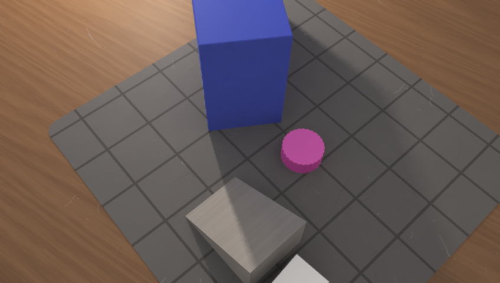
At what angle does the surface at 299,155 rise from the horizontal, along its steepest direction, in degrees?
0
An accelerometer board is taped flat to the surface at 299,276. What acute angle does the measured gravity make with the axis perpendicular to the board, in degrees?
0
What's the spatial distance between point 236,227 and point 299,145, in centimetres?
12.2
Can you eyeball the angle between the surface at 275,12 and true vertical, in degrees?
90
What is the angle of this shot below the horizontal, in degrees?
58
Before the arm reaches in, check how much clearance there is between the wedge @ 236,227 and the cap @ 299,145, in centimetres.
5.1
